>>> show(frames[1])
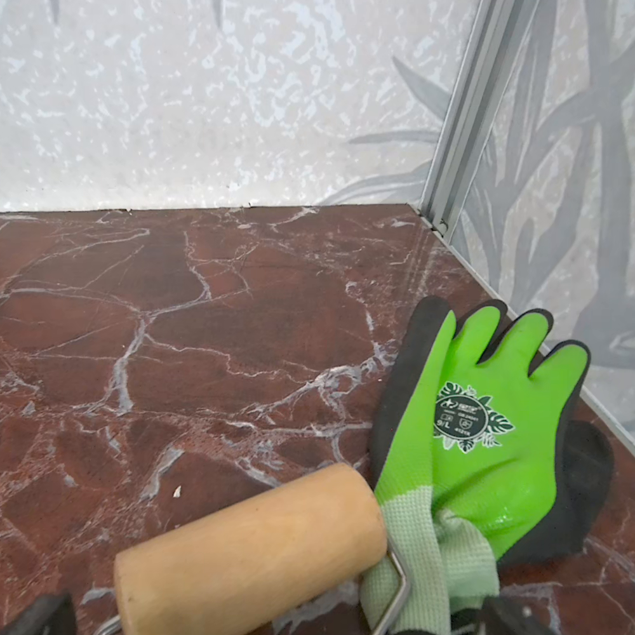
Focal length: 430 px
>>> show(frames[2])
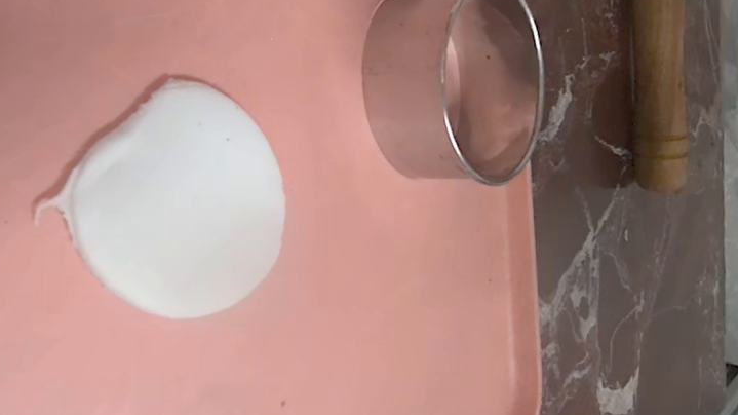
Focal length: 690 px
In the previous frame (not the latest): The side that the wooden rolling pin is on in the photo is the left.
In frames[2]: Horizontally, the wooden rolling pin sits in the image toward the right.
